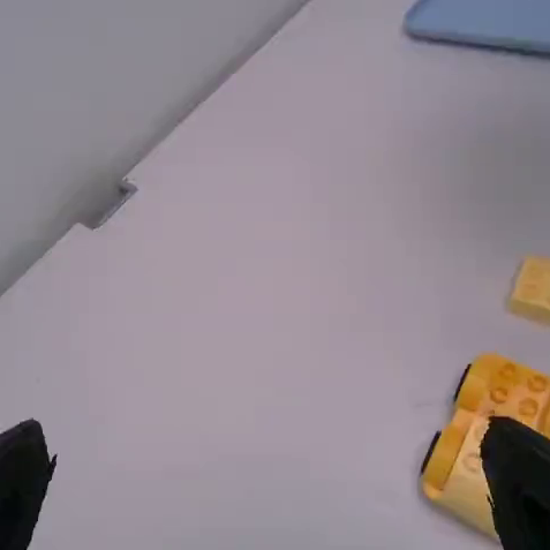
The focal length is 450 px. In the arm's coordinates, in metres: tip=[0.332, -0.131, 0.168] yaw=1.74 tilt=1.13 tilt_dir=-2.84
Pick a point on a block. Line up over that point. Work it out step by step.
Block: pixel (543, 293)
Going straight down, the gripper lands: below the picture
Offset right in the picture ~ 0.133 m
Offset up in the picture ~ 0.138 m
Picture right, in the arm's axes = (cos(yaw), sin(yaw)) = (cos(1.74), sin(1.74)) = (-0.168, 0.986)
Picture up, in the arm's axes = (-sin(yaw), cos(yaw)) = (-0.986, -0.168)
Move = offset right * picture right + offset up * picture up = 0.133 * (-0.168, 0.986) + 0.138 * (-0.986, -0.168) = (-0.158, 0.108) m
New position = tip + move = (0.332, -0.131) + (-0.158, 0.108) = (0.174, -0.023) m
Distance to move = sqrt((-0.158)**2 + 0.108**2) = 0.191 m
Lined up to begin with (within 0.02 m)? 0.191 >= 0.02, so no
